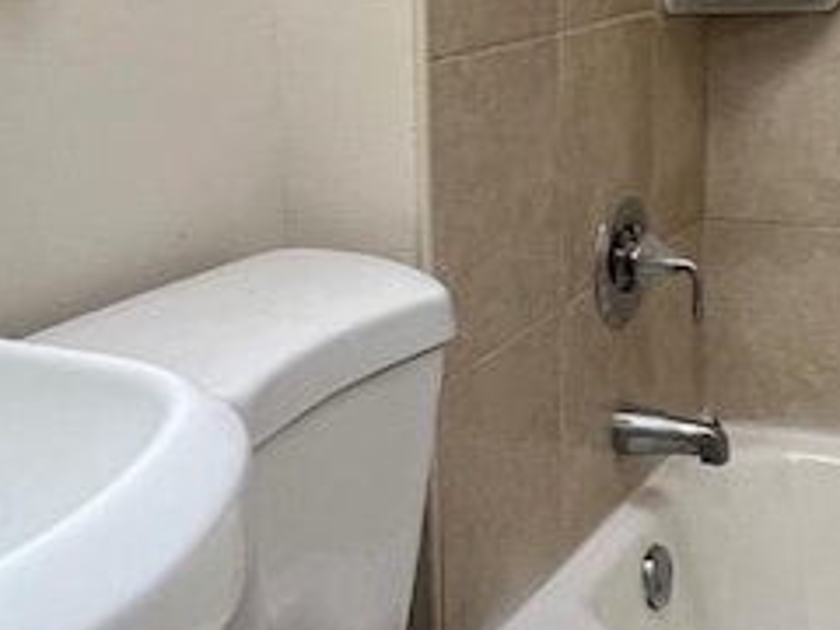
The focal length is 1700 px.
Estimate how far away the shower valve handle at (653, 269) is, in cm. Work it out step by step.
Edges: (628, 198), (628, 321)
Actual size ≈ 13.5 cm
Size in pixels = 321 - 198 = 123 px
Distance = focal length * actual size / size in pixels = 1700 * 13.5 / 123 = 186.6 cm
